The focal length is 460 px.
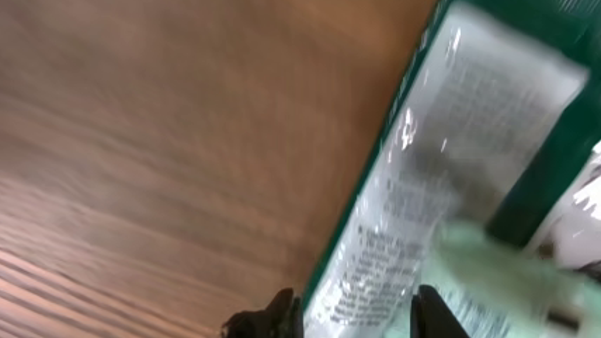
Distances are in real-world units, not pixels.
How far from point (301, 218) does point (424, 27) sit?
0.271ft

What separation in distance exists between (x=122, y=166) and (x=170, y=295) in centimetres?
5.2

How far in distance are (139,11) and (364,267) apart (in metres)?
0.12

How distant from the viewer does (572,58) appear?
0.15m

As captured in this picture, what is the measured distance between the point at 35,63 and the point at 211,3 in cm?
5.9

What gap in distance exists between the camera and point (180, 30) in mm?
154

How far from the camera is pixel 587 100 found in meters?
0.15

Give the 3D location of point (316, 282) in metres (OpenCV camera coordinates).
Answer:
(0.007, 0.043, 0.175)

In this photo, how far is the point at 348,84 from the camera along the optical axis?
159 mm

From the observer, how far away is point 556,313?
0.15 m

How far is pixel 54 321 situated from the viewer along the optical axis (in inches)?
7.22

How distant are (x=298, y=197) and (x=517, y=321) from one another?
0.291ft

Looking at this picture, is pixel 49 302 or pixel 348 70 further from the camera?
pixel 49 302

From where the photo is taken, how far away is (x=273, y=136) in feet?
0.54

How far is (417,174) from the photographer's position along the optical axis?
159 mm

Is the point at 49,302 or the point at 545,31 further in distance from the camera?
the point at 49,302

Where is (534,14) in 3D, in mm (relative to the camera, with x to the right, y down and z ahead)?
(81, -54, 147)

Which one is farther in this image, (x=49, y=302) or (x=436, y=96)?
(x=49, y=302)

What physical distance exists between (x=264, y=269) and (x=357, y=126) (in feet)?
0.21

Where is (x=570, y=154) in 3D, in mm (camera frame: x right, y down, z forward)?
(99, -5, 155)

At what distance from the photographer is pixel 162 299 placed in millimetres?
182
